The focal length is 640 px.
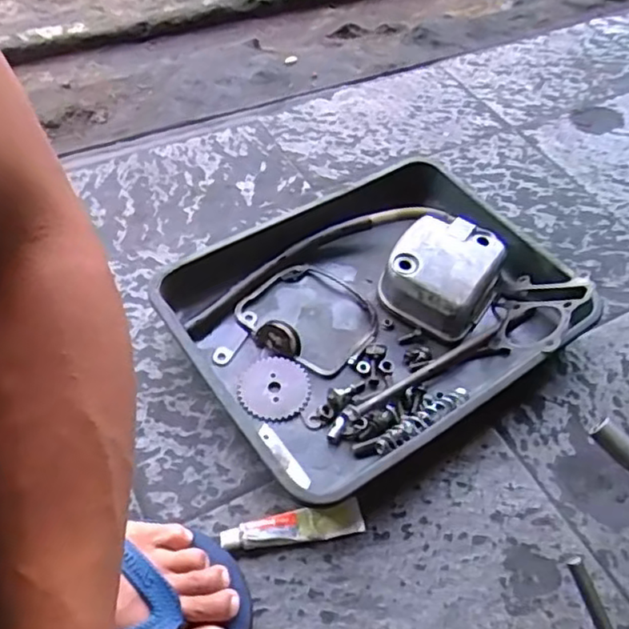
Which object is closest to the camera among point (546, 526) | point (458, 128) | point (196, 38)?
point (546, 526)

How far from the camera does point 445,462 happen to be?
1.788 ft

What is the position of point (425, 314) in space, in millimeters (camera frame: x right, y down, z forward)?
(106, 0, 608)

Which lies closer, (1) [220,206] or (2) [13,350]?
(2) [13,350]

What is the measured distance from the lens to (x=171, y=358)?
0.59 m

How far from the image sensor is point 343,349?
1.942ft

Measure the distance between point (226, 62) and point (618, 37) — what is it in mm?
605

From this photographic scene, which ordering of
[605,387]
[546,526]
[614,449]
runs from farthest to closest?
[605,387], [546,526], [614,449]

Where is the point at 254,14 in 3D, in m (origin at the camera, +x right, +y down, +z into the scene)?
(-0.102, -0.515, 1.093)

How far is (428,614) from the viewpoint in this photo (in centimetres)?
46.8

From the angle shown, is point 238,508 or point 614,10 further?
point 614,10

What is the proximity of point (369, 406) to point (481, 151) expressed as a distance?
1.367 feet

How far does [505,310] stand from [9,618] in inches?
19.84

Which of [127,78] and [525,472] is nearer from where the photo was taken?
[525,472]

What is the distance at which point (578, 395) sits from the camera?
1.936 ft

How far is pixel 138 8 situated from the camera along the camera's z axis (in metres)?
1.05

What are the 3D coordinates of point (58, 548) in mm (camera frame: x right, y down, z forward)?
(-105, 95, 260)

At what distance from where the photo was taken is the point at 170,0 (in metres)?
1.08

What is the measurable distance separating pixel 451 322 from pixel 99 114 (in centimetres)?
58.4

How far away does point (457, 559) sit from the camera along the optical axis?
1.620ft

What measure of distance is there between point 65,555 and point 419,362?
1.295 feet

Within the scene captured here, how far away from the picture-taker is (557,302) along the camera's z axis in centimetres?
59.9

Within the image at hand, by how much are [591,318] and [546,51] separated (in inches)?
22.32
